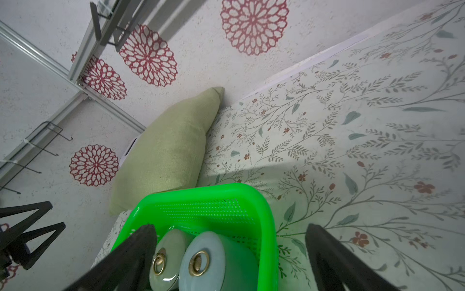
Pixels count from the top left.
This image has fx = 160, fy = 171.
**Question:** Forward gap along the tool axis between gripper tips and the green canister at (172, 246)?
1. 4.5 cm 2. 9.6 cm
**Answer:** 2

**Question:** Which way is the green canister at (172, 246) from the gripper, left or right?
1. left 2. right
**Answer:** 1

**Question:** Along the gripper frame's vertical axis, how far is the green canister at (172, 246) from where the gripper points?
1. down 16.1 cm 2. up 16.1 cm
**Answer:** 1

